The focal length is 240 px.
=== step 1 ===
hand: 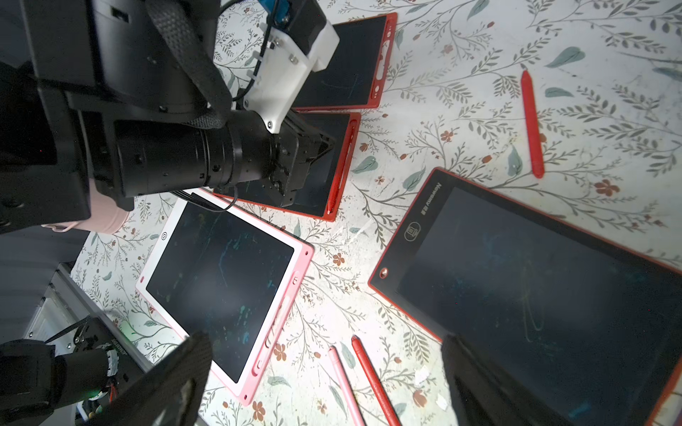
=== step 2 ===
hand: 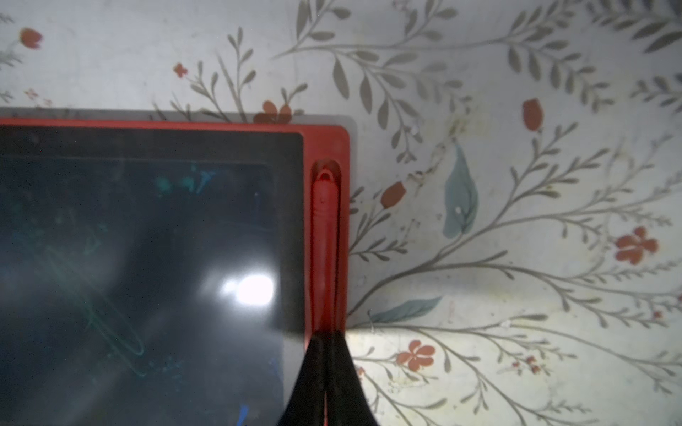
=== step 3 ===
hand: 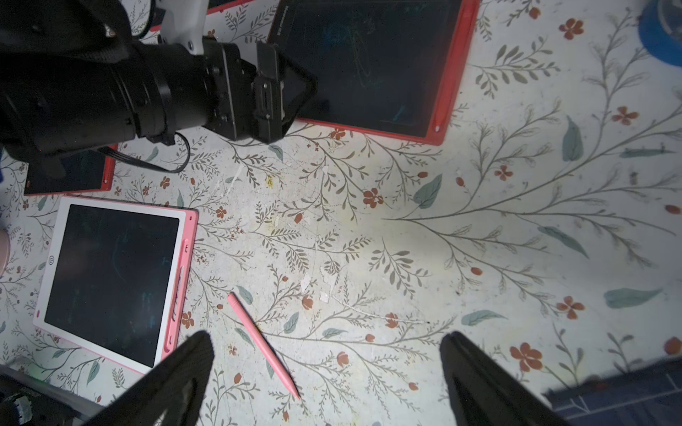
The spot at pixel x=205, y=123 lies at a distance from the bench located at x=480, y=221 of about 24.3 cm.
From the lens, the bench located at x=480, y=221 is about 20.1 cm away.
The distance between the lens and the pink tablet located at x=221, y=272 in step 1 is 33.8 cm.
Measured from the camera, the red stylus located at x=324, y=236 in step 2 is 8.5 cm away.
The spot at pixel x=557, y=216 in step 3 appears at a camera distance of 18.5 cm.
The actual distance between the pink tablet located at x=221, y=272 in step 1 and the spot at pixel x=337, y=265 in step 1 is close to 17.2 cm.
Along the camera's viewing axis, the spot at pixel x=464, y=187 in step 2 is 8.4 cm out.
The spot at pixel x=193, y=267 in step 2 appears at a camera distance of 9.1 cm.
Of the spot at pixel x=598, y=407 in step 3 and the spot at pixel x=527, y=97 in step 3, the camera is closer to the spot at pixel x=598, y=407 in step 3.
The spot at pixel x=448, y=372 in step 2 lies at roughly 10.5 cm from the camera.
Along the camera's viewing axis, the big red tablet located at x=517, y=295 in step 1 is 20.8 cm out.
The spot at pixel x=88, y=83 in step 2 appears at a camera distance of 7.8 cm.
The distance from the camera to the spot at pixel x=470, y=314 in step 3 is 19.4 cm.
